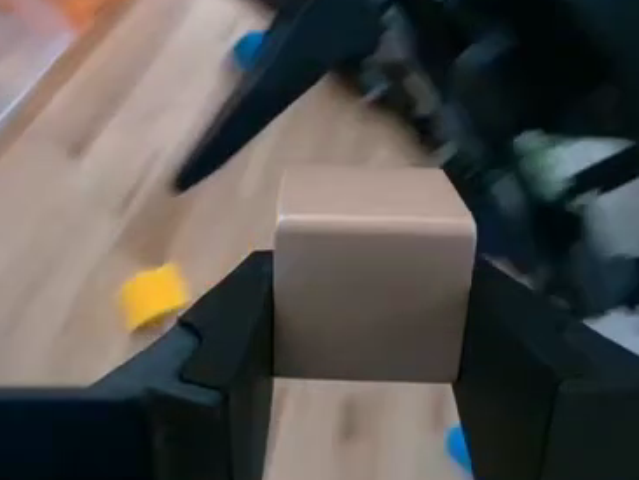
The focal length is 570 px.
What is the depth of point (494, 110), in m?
0.188
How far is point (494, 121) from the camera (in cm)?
19.0
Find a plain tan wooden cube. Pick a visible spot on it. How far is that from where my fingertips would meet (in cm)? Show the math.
Where the fingertips would meet: at (360, 280), depth ≈ 11.0 cm
Plain tan wooden cube: at (376, 226), depth ≈ 8.9 cm
Ahead = object depth − fingertip depth = 8.9 − 11.0 = -2.1 cm
Right of the fingertips ≈ 0.1 cm
Down from the fingertips ≈ -1.2 cm
Straight-line distance = √(ahead² + right² + down²) = √((-2.1)² + 0.1² + (-1.2)²) = 2.4 cm
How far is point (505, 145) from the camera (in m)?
0.194
